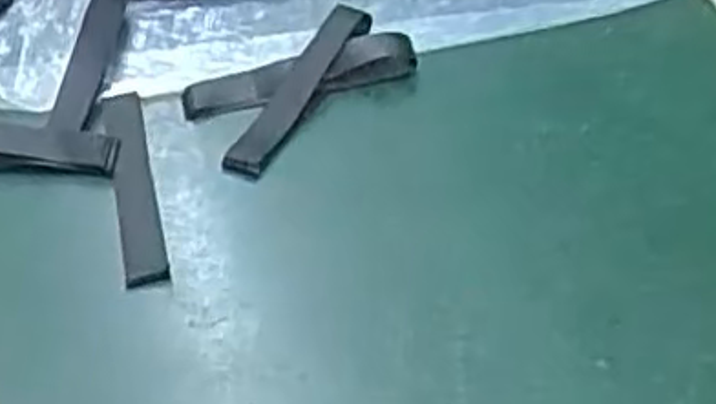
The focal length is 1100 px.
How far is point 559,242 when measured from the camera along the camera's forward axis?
397 mm

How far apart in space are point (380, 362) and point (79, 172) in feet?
0.487

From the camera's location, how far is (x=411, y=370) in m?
0.358

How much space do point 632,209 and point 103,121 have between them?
20.9 cm

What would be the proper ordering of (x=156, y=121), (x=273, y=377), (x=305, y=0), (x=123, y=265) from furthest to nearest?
(x=305, y=0) > (x=156, y=121) > (x=123, y=265) > (x=273, y=377)

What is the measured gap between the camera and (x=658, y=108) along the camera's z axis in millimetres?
448

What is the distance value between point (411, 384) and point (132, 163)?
147 millimetres

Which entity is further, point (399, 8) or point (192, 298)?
point (399, 8)

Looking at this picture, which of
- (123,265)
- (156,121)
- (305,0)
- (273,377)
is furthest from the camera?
(305,0)

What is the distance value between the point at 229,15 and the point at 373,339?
19.6cm

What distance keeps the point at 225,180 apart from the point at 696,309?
0.575 ft

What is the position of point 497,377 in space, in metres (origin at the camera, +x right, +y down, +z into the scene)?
(0.045, 0.057, 0.359)

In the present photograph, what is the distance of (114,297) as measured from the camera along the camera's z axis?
0.388 m

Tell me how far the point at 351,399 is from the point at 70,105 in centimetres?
18.3

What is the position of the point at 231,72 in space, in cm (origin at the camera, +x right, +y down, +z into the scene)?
(-5.4, -5.5, 46.9)

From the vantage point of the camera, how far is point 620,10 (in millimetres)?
494

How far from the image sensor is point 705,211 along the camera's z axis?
16.33 inches

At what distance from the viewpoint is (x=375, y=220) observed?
0.407 m

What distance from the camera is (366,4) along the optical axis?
1.583 ft

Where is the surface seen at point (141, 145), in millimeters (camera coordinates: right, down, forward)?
(-86, -23, 432)

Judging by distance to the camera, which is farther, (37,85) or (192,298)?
(37,85)

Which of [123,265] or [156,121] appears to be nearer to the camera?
[123,265]

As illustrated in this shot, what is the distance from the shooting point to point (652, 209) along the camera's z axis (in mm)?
414
